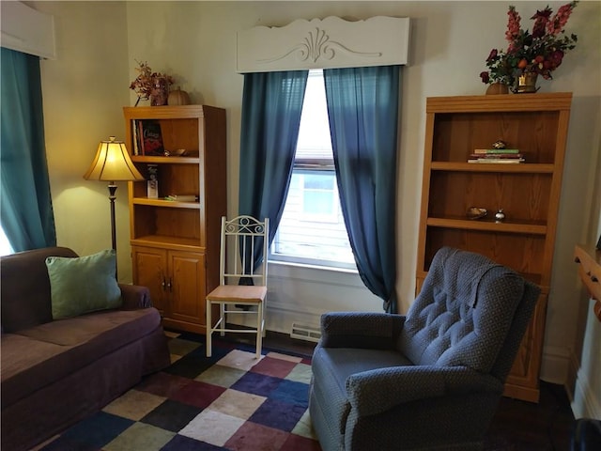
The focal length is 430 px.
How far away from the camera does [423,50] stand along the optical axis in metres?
2.87

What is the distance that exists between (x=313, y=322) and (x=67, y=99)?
2.57 metres

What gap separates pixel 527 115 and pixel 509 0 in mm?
721

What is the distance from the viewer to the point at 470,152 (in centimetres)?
284

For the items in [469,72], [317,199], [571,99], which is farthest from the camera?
[317,199]

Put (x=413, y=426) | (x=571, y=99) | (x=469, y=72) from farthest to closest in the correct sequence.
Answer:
1. (x=469, y=72)
2. (x=571, y=99)
3. (x=413, y=426)

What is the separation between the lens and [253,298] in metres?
2.98

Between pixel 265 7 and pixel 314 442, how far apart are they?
9.87ft

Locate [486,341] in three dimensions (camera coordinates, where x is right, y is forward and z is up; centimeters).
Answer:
(76, 174, -48)

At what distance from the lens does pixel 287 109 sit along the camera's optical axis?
3.22 metres

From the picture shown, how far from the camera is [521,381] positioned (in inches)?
102

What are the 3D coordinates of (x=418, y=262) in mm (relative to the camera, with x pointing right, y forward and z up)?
(775, 2795, -244)

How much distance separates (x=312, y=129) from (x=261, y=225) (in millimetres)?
860

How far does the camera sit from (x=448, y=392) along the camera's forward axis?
170cm

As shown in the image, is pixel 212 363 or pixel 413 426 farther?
pixel 212 363

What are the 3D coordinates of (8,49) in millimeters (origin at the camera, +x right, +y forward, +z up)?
(-1869, 2725, 1129)

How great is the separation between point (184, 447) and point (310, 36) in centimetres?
270

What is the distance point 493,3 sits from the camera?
269 cm

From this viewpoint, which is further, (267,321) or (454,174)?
(267,321)

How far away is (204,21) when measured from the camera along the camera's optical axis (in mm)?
3471

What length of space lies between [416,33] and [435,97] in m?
0.53

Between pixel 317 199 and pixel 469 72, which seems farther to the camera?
pixel 317 199

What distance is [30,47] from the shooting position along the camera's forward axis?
2.84 meters
